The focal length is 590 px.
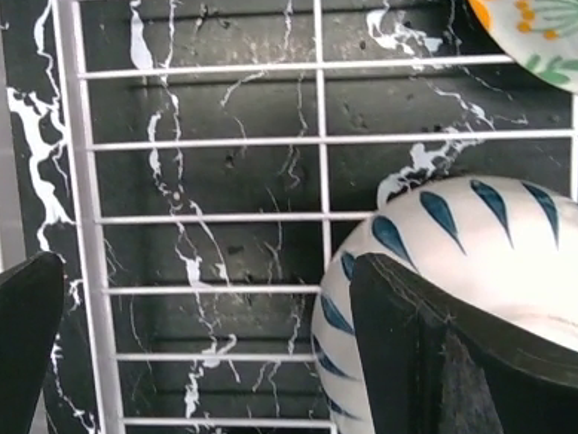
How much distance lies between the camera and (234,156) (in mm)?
247

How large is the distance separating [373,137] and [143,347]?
0.139 metres

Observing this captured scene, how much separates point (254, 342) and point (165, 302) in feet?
0.144

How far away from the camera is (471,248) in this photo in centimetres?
16.7

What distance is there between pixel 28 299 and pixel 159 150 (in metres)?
0.138

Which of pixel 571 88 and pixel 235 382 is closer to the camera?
pixel 571 88

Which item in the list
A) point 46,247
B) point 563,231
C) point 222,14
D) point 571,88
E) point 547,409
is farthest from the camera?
point 46,247

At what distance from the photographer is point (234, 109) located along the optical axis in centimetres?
24.3

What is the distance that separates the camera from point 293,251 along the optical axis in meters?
0.255

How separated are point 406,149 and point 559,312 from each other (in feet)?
0.338

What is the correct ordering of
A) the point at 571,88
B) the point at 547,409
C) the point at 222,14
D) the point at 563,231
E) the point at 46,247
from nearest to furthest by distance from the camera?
the point at 547,409 < the point at 563,231 < the point at 571,88 < the point at 222,14 < the point at 46,247

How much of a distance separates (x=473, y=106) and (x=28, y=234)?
0.653 ft

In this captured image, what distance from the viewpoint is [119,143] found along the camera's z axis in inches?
9.70

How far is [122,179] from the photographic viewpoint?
0.249 m

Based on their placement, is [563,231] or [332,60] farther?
[332,60]

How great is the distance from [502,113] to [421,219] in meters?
0.090

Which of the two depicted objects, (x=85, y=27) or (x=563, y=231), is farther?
(x=85, y=27)

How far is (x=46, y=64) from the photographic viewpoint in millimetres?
240

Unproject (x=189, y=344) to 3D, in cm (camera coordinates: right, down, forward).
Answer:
(-4.5, 5.8, 26.4)

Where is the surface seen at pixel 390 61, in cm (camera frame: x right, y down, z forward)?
(4.0, -6.3, 23.8)

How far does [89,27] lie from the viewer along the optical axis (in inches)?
9.32

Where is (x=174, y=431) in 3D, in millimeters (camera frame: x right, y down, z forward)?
(-54, 101, 273)

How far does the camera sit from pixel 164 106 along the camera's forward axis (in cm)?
24.3
